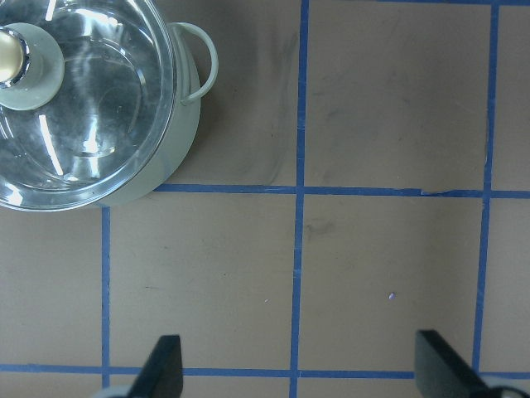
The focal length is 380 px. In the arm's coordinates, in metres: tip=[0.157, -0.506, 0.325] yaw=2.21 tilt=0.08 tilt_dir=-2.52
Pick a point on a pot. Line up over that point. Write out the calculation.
Pot: pixel (102, 91)
Where the gripper would land: (277, 241)
Gap right in the picture ≈ -0.180 m
Gap up in the picture ≈ 0.170 m
Picture right, in the arm's axes = (cos(yaw), sin(yaw)) = (cos(2.21), sin(2.21)) = (-0.597, 0.803)
Picture up, in the arm's axes = (-sin(yaw), cos(yaw)) = (-0.803, -0.597)
Move = gap right · picture right + gap up · picture up = -0.180 · (-0.597, 0.803) + 0.170 · (-0.803, -0.597) = (-0.029, -0.246) m
New position = tip + move = (0.157, -0.506) + (-0.029, -0.246) = (0.128, -0.752) m
Length of the move = √((-0.029)² + (-0.246)²) = 0.248 m
Lined up before moving (within 0.02 m)? 0.248 ≥ 0.02, so no
